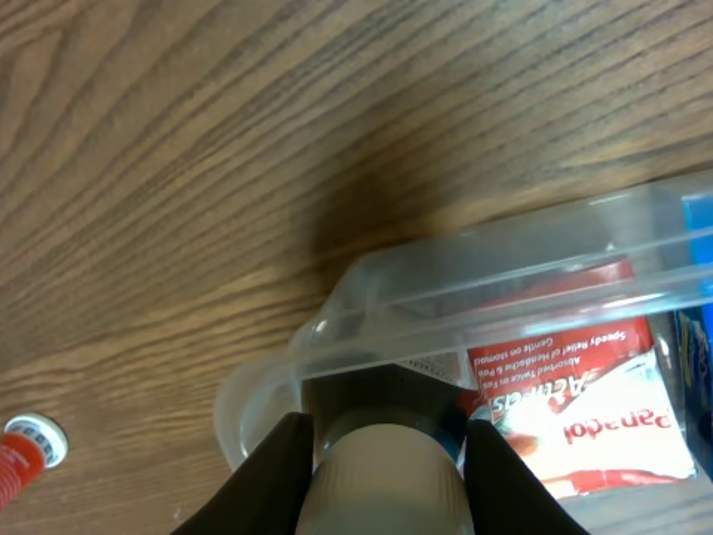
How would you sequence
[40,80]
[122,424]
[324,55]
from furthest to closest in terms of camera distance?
[122,424] > [40,80] > [324,55]

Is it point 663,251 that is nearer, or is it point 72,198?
point 663,251

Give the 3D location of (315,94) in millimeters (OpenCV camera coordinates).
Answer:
(-15, -65, 183)

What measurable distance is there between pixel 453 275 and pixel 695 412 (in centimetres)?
10.4

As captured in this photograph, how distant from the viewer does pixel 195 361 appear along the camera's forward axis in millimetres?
240

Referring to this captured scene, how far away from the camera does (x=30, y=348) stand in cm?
25.6

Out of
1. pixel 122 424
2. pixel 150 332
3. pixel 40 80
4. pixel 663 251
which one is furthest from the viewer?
pixel 122 424

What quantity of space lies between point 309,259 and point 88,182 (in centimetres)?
10.2

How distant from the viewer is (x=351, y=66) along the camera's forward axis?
17.7 centimetres

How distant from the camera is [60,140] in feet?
0.689

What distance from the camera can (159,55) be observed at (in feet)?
0.620

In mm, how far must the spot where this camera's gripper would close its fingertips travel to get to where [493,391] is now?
104

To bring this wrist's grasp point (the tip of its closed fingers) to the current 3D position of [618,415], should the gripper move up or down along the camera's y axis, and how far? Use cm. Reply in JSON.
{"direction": "down", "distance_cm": 2.3}

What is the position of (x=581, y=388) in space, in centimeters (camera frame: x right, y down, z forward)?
(8.6, 4.6, 17.8)

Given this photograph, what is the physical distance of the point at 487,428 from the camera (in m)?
0.084

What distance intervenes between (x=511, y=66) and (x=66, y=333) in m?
0.240

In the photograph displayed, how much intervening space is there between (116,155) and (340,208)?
9.8 centimetres

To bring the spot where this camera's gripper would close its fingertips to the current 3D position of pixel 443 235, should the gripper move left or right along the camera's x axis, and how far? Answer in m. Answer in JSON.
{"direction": "right", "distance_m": 0.031}

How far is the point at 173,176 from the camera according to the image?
0.678 feet

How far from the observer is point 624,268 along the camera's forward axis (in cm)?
16.0

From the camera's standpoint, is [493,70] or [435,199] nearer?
[493,70]

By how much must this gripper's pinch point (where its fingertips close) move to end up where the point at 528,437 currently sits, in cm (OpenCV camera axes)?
(6.4, 3.4, 9.4)

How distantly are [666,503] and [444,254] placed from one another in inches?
6.59

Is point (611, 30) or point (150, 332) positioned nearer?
point (611, 30)

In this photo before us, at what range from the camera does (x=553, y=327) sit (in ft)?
0.564

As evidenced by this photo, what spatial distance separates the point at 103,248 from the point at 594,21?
22.0 cm

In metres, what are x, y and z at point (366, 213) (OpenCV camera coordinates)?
(0.004, -0.022, 0.196)
